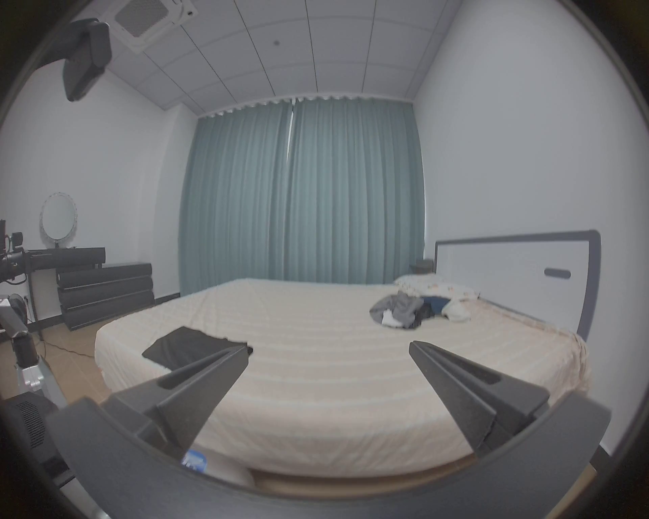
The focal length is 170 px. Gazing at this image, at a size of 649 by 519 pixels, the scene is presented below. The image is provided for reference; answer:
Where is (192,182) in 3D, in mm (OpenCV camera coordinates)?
(-1907, -1121, 2047)

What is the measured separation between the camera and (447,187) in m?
1.379

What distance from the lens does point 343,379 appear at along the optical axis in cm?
39.4

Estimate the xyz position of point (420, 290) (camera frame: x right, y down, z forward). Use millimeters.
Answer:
(694, 221, 1157)

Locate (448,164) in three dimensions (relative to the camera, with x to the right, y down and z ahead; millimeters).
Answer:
(1176, -908, 1317)

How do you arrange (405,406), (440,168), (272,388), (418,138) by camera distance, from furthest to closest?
(418,138) → (440,168) → (272,388) → (405,406)

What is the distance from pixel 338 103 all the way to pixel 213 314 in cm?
272.7

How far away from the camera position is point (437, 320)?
74.6cm

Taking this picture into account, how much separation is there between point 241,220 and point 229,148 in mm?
1090

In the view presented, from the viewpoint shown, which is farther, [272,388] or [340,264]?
[340,264]

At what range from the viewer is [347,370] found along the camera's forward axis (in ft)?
1.418

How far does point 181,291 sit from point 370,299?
2.612 m

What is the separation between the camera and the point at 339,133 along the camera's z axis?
1.906m

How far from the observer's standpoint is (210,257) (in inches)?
81.72

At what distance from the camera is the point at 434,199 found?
164.8 centimetres

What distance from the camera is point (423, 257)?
1933 millimetres

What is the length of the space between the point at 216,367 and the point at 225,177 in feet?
8.524

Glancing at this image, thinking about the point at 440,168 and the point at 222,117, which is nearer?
the point at 440,168

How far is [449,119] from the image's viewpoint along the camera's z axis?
1134 millimetres

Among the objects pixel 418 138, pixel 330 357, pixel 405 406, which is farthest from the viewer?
pixel 418 138

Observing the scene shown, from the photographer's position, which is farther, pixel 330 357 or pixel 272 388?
pixel 330 357

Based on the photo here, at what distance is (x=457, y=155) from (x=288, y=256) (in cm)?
199.9

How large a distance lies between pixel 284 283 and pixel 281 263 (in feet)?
1.336
